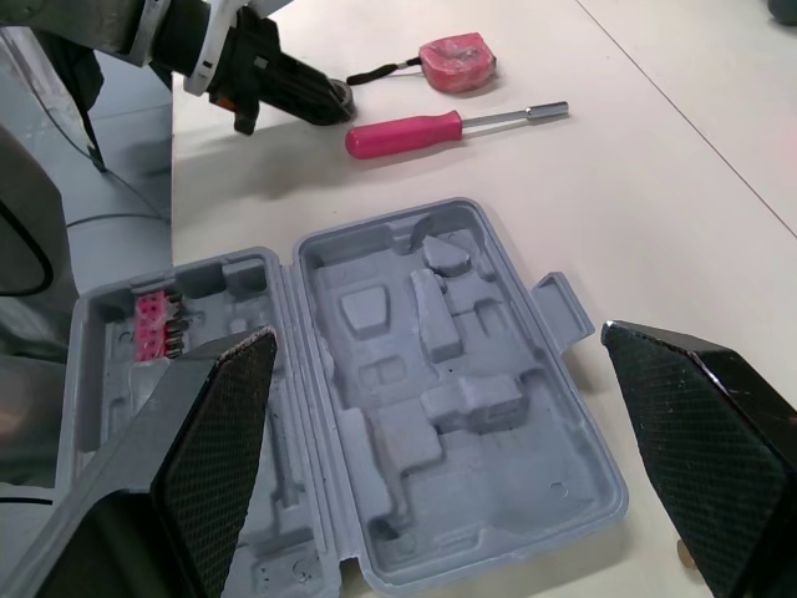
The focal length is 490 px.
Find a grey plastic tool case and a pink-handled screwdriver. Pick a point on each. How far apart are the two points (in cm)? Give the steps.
Grey plastic tool case: at (436, 454), depth ~ 23.3 cm
Pink-handled screwdriver: at (411, 133), depth ~ 35.8 cm
Gap across the image ~ 19.6 cm
Depth gap = 35.8 - 23.3 = 12.5 cm
Distance = sqrt(gap across the image**2 + depth gap**2) = sqrt(19.6**2 + 12.5**2) = 23.2 cm
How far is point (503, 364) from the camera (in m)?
0.257
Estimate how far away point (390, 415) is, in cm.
24.5
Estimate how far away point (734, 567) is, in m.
0.065
